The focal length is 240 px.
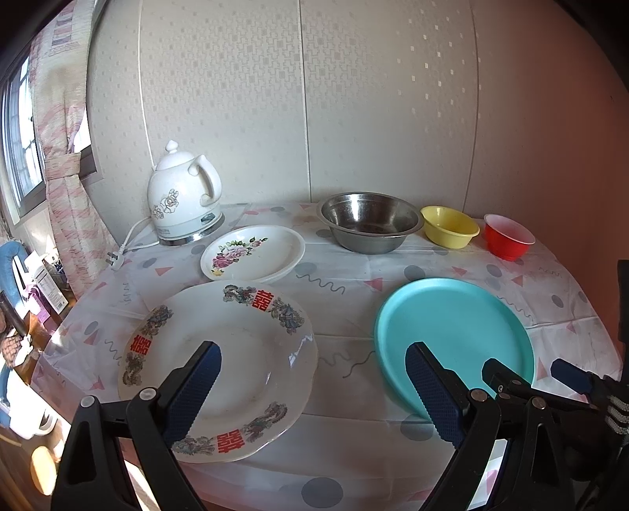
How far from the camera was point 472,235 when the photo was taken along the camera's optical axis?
335mm

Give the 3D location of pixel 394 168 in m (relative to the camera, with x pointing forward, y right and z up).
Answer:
(0.480, 0.183, 0.238)

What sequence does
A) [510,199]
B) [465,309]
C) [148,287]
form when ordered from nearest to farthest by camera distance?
[465,309] < [148,287] < [510,199]

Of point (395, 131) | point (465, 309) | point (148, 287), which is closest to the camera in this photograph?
point (465, 309)

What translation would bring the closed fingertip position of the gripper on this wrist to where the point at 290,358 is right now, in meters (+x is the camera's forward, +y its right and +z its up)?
(0.073, -0.020, -0.039)

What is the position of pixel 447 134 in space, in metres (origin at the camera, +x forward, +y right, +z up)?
(0.414, 0.304, 0.316)

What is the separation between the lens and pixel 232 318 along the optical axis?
0.832 ft

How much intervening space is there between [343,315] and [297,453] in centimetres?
16.0

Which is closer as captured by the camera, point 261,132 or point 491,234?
point 491,234

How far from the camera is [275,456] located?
151 mm

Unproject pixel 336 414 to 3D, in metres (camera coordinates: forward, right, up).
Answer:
(0.181, 0.020, -0.119)

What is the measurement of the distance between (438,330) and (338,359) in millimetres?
119

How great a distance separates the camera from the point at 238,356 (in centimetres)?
22.4

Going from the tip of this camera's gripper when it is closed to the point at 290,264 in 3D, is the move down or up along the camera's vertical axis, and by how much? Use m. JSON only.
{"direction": "up", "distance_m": 0.048}

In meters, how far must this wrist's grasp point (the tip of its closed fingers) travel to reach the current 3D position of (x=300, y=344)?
0.082

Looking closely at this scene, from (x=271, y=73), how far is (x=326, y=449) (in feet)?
1.937

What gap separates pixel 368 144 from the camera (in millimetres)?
452

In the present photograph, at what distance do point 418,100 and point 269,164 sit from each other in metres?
0.361

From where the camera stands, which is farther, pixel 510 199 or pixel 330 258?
pixel 510 199

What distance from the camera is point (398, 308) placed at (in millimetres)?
271

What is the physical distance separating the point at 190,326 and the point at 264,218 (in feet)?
0.959

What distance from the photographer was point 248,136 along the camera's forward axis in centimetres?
44.8

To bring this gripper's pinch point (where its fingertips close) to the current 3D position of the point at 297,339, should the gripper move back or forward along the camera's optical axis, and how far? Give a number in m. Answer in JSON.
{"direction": "forward", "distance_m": 0.082}

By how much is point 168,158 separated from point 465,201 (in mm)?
681

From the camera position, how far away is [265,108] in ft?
1.341

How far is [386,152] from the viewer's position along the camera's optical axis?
0.460m

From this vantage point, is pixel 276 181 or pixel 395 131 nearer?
pixel 395 131
